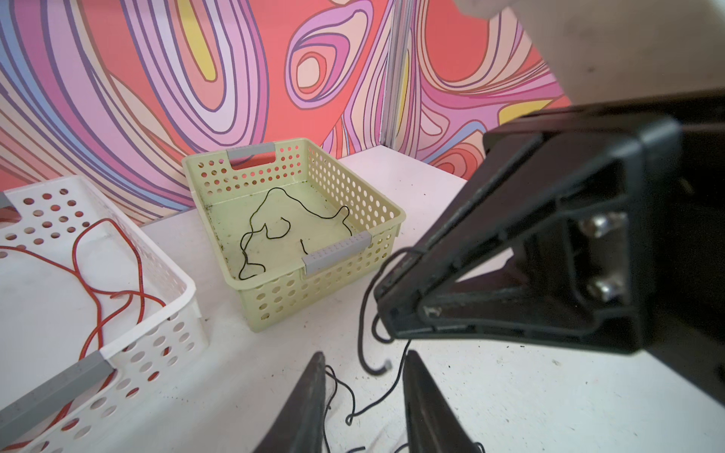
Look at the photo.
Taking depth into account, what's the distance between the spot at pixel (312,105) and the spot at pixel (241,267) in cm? 38.3
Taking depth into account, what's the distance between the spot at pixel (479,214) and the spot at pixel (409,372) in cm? 5.3
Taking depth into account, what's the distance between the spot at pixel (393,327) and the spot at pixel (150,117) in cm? 47.9
